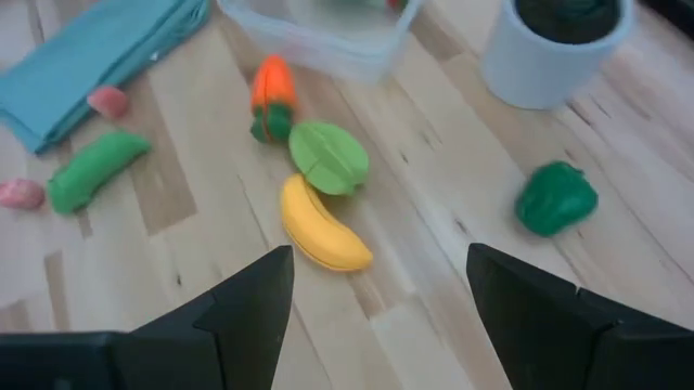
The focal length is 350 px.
Tell me whether the banana sits left of the fingers. Yes or no? yes
The green fruit at (x=329, y=155) - right of the hand or not? Yes or no? no
How far to go forward till I'm level with the banana? Reply in plain English. About 13.6 cm, forward only.
